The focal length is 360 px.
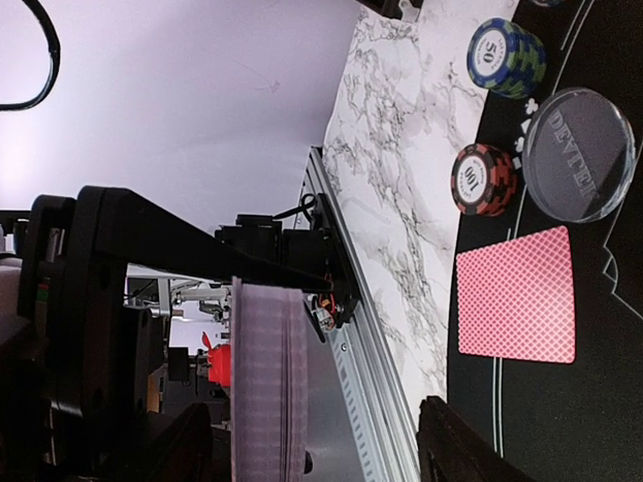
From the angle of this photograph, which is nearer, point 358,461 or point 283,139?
point 358,461

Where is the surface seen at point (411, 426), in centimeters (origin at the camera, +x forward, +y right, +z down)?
(25.6, 7.3, 15.0)

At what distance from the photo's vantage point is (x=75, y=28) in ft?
1.239

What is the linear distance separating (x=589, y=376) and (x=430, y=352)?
0.134m

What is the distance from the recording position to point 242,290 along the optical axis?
2.92 inches

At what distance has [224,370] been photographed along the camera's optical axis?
2.250 ft

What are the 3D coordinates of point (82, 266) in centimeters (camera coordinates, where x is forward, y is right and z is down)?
(8.4, -6.7, 0.7)

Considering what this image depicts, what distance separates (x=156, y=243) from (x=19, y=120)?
63.4 centimetres

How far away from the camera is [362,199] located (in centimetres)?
38.2

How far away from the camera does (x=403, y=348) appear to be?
283 millimetres

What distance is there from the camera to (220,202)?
2.148 feet

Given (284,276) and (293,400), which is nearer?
(293,400)

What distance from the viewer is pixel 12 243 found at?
30.6cm

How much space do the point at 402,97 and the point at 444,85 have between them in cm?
6.8

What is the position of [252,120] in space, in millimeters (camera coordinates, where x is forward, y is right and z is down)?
(553, -112, -197)

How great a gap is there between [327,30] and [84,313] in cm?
51.6

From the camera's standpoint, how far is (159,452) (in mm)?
63

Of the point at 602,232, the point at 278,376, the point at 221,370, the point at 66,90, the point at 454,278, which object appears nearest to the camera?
the point at 278,376

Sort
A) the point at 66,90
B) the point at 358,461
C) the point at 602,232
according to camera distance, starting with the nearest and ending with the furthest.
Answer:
the point at 602,232 → the point at 358,461 → the point at 66,90

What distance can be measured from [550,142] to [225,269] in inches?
5.88

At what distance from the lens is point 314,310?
486 millimetres

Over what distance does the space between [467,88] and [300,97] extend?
376 mm

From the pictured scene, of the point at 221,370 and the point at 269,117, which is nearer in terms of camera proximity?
the point at 269,117
